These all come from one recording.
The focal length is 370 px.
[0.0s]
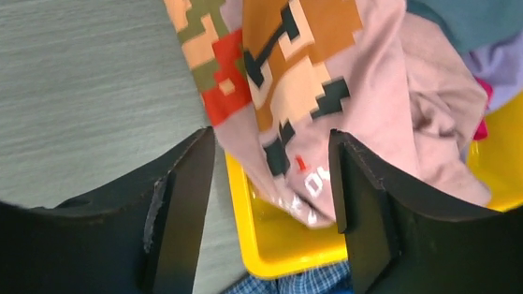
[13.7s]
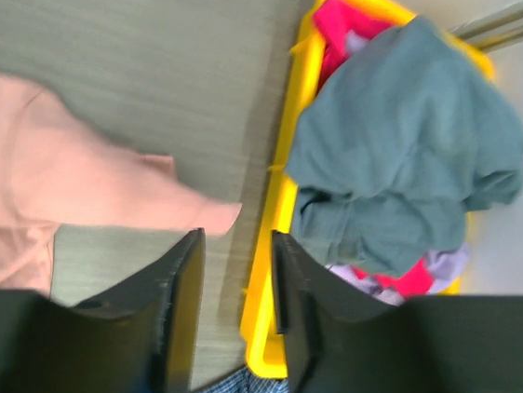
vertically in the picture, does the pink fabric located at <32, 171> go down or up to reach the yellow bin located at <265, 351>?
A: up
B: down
B
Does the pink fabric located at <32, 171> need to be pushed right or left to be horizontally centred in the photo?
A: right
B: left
A
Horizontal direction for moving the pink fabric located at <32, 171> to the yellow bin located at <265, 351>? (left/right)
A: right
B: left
A
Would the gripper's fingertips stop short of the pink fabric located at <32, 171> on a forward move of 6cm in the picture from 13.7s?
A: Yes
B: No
A
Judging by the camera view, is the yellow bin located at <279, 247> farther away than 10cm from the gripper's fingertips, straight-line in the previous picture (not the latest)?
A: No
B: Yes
B
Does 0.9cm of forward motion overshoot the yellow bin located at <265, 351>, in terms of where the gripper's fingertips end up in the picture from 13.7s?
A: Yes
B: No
B
